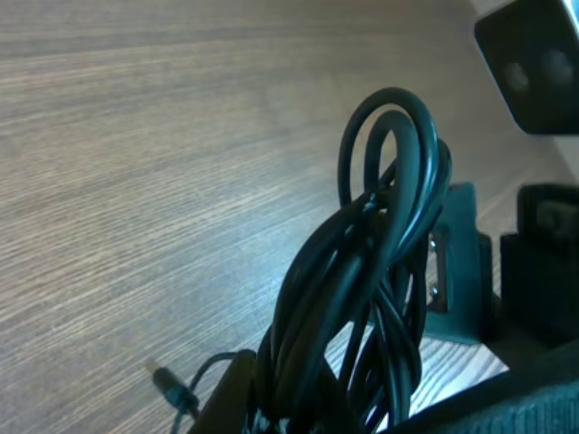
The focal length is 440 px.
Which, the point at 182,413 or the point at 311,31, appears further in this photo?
the point at 311,31

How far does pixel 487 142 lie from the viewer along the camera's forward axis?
0.603 meters

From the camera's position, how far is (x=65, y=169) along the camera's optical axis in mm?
269

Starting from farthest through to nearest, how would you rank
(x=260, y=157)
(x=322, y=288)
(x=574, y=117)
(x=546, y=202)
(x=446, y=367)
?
(x=446, y=367), (x=260, y=157), (x=546, y=202), (x=574, y=117), (x=322, y=288)

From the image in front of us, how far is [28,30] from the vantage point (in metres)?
0.286

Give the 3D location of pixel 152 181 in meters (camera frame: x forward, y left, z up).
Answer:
(0.299, 0.095, 0.025)

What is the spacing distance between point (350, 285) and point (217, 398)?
0.118 feet

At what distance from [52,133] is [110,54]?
3.21 inches

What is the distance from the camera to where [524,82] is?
127mm

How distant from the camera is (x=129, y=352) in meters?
0.253

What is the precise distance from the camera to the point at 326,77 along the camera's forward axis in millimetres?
452

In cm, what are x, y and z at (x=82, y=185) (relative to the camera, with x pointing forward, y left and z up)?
(27.1, 13.1, 2.0)

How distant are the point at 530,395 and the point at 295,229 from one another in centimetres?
29.5

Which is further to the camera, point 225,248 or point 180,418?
point 225,248

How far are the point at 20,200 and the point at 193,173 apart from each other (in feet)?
0.374

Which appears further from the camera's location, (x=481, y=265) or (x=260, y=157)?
(x=260, y=157)

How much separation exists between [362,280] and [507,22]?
0.086 meters

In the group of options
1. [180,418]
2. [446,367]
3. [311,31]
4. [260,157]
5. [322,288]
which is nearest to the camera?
[322,288]

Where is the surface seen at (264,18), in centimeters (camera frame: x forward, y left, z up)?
(42.8, 2.5, 19.6)

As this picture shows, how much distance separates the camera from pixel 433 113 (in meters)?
0.548

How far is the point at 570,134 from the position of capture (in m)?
0.122

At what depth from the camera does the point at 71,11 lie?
1.015 ft

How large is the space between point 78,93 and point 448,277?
0.859ft
